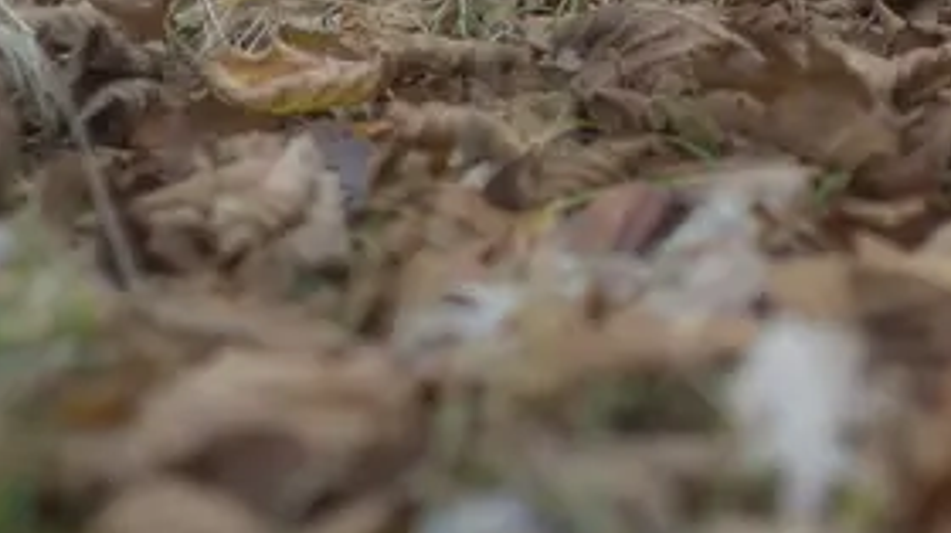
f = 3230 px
(1) Any idea how wide the pale leaf fragment at (803,409) is?
a) 53 mm b) 31 mm c) 10 mm d) 18 mm
Solution: b
